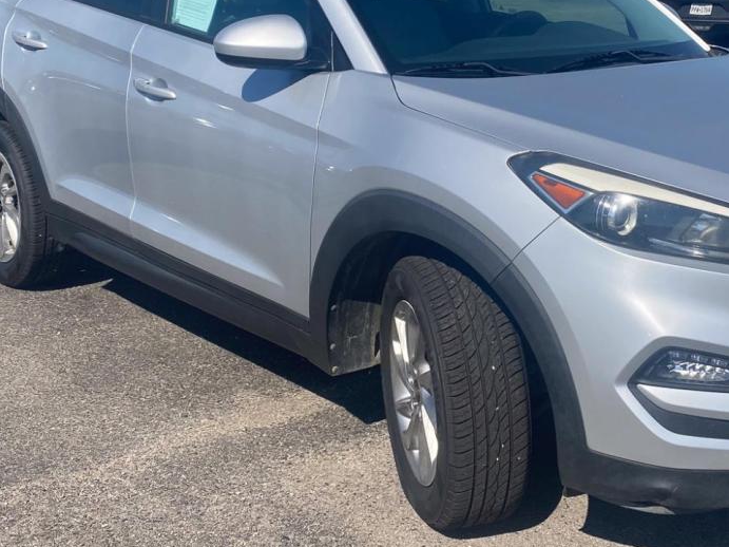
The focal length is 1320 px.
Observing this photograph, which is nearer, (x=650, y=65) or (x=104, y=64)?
(x=650, y=65)

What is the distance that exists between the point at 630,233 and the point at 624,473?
1.89ft

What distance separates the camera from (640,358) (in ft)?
9.99

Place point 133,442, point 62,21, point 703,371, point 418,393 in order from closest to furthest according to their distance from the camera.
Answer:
1. point 703,371
2. point 418,393
3. point 133,442
4. point 62,21

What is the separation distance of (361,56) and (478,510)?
137 cm

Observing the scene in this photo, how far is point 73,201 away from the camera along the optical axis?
17.3 ft

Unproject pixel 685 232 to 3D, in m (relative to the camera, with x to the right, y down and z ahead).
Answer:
(0.76, -0.10, 3.08)

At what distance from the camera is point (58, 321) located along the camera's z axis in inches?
220

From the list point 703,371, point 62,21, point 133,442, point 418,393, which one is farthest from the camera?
point 62,21

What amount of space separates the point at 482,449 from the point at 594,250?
635 millimetres

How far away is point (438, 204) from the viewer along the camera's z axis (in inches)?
135

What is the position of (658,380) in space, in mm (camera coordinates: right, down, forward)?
(691, 252, 3071)

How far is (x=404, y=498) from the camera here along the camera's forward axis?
12.8ft

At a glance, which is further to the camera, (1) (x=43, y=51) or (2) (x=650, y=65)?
(1) (x=43, y=51)

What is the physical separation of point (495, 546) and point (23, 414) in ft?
5.97

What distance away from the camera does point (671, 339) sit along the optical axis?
302cm

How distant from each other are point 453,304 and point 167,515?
111 cm

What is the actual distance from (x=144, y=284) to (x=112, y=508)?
1909 millimetres

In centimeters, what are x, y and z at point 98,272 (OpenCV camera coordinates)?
(-122, -1, 620)

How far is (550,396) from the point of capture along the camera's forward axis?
3.24 meters

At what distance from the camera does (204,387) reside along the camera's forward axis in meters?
4.81

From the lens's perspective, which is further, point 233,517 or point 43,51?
point 43,51

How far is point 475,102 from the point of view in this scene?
3.59m
